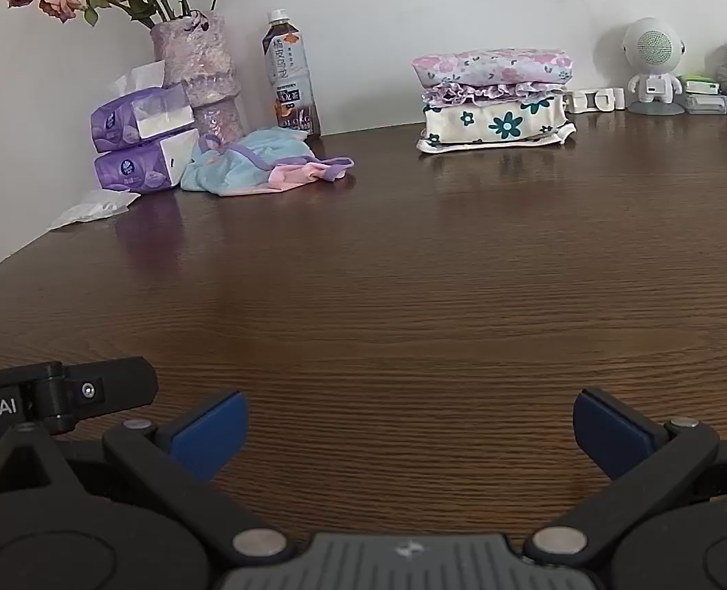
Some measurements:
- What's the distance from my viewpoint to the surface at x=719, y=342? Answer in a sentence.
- Measured from the camera, the surface at x=719, y=342 is 18.3 centimetres away.
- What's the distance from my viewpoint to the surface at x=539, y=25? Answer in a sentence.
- Measured from the camera, the surface at x=539, y=25 is 63.3 centimetres away.
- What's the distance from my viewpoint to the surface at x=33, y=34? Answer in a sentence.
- Measured from the camera, the surface at x=33, y=34 is 89.8 centimetres away.
